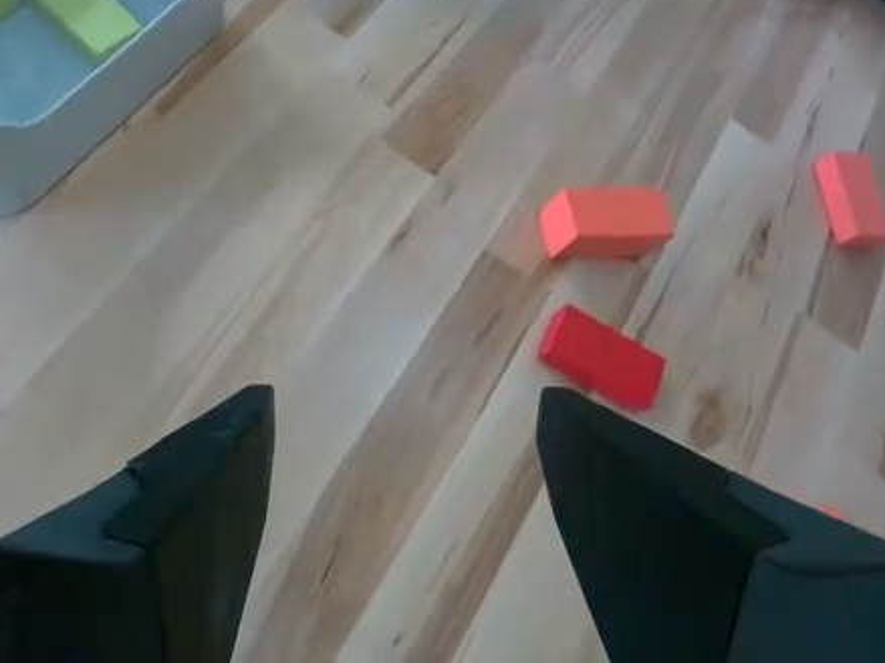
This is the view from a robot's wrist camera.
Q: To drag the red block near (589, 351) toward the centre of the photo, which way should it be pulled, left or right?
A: left
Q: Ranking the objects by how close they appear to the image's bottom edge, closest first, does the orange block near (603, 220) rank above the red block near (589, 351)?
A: no
